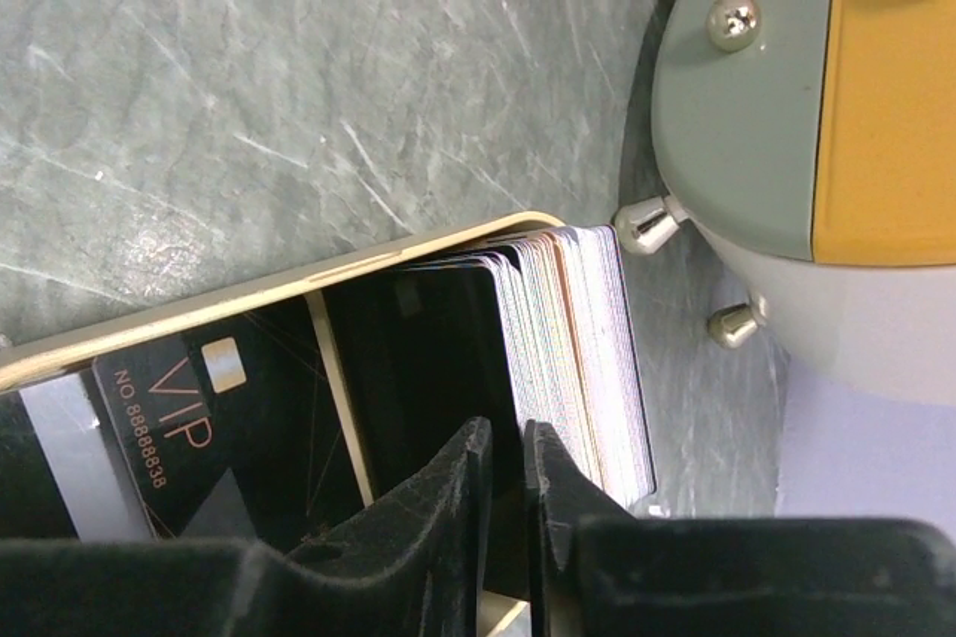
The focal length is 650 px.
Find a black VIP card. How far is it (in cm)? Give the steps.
Position in the image: (216, 393)
Endpoints: (131, 472), (335, 410)
Span in the image = sqrt((335 - 131)^2 + (472 - 410)^2) = 213 px
Actual span: about 4.9 cm
Depth = focal length * actual span / span in the image = 650 * 4.9 / 213 = 15.0 cm
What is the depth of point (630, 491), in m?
0.186
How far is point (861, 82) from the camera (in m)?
0.240
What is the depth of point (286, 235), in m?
0.168
